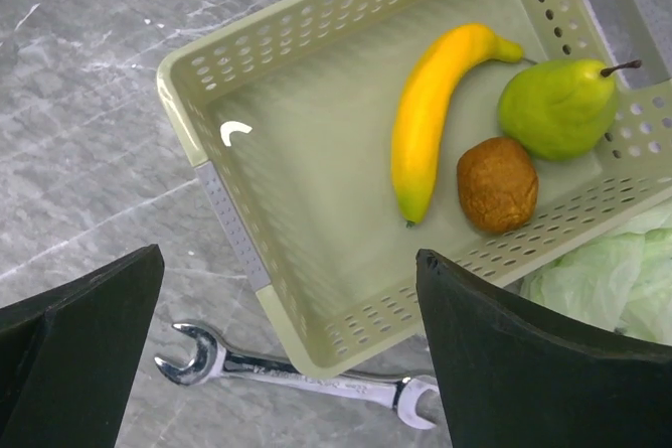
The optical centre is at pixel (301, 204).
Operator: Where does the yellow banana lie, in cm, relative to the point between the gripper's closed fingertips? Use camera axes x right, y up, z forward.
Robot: (12.6, 13.3, 16.2)
